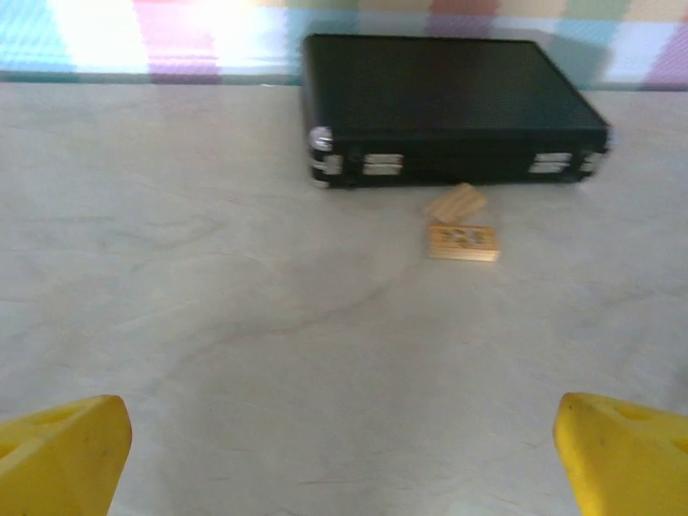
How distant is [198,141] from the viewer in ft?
1.476

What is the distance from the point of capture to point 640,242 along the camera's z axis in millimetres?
405

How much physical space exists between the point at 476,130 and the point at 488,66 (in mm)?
135

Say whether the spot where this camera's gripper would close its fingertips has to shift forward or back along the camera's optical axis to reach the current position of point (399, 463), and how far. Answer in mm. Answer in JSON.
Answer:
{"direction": "forward", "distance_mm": 171}

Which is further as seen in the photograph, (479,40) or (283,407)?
(479,40)

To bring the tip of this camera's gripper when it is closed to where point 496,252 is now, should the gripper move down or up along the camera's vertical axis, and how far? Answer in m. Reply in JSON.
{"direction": "up", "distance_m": 0.042}

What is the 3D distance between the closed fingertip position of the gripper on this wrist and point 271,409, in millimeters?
202

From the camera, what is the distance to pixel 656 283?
373 mm

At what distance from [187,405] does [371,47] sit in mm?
409

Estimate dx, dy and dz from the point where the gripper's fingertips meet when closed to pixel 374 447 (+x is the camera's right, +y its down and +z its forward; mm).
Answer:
(23, 85, 176)

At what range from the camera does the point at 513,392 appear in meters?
0.298

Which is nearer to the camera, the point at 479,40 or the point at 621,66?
the point at 479,40

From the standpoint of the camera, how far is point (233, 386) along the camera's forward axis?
286 mm

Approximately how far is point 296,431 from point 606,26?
63.5 centimetres

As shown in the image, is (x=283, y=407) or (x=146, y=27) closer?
(x=283, y=407)

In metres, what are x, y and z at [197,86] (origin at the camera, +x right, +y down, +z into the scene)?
(-0.173, -0.212, 0.515)

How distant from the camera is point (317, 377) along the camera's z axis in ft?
0.967

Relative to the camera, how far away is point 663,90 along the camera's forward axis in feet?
2.103

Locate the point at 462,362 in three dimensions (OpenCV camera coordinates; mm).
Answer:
(92, 76, 310)

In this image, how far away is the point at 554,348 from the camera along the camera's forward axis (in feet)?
1.061

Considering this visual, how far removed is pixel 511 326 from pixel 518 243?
94mm

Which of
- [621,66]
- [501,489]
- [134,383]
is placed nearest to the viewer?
[501,489]

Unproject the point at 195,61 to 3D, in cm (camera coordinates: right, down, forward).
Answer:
(-18.0, -24.9, 52.8)

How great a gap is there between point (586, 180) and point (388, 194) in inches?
8.95

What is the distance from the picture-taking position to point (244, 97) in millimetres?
508

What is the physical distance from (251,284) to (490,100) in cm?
29.5

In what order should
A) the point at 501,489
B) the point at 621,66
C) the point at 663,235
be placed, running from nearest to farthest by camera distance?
the point at 501,489, the point at 663,235, the point at 621,66
